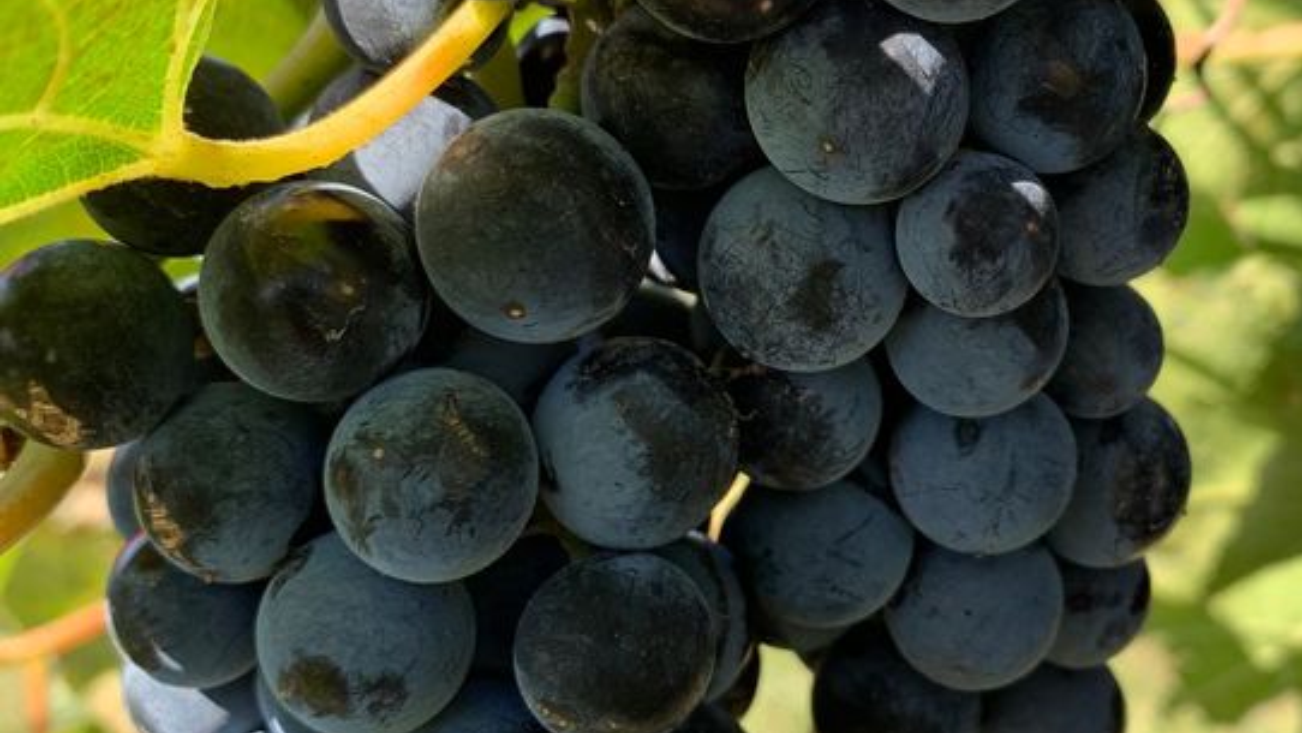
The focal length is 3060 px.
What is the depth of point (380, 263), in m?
0.210
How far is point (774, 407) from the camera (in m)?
0.221
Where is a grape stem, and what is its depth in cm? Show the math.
Position in the image: (330, 126)
Endpoints: (123, 174), (508, 10)
Span in the image = sqrt((508 - 123)**2 + (174 - 10)**2) = 418 px
Real span ~ 2.9 cm
Distance from the camera = focal length * real span / span in the image = 3060 * 2.9 / 418 = 21.2 cm
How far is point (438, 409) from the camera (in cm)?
20.8
